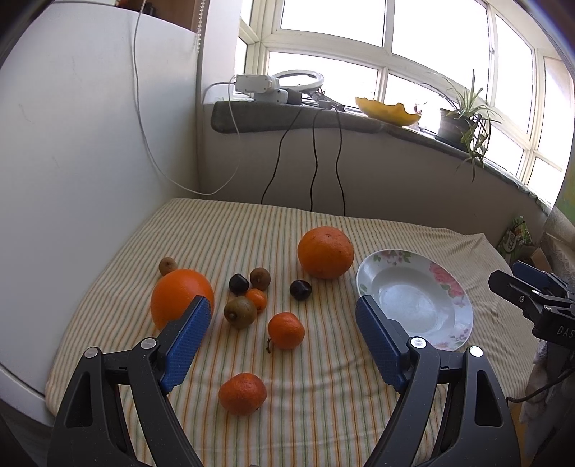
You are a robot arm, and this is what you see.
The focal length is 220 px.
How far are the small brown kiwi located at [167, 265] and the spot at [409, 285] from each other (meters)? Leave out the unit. 0.331
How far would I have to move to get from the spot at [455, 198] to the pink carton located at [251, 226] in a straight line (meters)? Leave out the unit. not in view
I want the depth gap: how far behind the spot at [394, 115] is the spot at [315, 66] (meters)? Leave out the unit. 0.514
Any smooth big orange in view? yes
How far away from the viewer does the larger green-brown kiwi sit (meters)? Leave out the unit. 0.201
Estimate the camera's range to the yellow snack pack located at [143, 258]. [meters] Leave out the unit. not in the image
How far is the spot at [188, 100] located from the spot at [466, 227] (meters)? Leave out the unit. 0.935
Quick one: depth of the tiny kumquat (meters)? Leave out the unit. 0.231
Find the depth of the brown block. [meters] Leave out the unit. brown block not found
